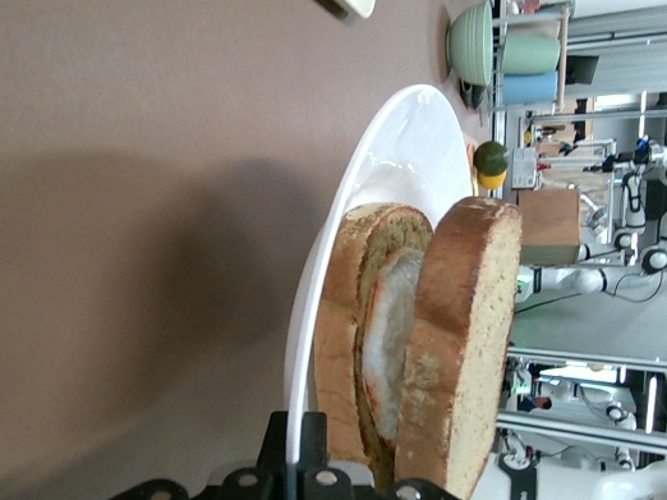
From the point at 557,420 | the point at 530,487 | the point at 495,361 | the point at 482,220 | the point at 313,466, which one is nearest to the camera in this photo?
the point at 313,466

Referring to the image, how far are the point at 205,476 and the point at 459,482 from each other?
11.5cm

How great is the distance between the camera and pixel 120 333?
0.178 meters

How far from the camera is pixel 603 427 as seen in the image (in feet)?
4.250

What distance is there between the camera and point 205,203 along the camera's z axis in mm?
221

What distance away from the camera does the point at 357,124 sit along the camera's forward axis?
401 millimetres

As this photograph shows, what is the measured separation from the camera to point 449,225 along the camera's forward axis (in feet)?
0.628

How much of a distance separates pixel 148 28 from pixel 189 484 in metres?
0.189

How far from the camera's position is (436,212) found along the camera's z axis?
0.282 m

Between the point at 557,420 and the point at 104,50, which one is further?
the point at 557,420

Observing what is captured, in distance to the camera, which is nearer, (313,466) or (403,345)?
(313,466)

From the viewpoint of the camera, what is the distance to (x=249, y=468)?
12.0 cm

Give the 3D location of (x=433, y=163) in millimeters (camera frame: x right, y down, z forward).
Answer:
(52, -45, 260)

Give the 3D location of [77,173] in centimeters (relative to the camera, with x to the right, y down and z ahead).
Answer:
(-8.3, -2.5, 15.9)

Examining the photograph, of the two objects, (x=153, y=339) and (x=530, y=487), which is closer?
(x=153, y=339)

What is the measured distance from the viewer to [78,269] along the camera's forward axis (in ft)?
0.526

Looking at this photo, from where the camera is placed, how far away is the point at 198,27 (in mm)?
212

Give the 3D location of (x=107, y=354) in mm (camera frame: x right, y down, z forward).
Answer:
(-80, 37, 173)

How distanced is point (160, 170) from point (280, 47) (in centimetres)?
12.5

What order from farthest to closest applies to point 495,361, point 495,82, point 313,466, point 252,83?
1. point 495,82
2. point 252,83
3. point 495,361
4. point 313,466

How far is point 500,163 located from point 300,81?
700mm

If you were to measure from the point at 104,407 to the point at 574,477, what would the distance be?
0.749 m

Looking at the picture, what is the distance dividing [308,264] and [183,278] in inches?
2.53
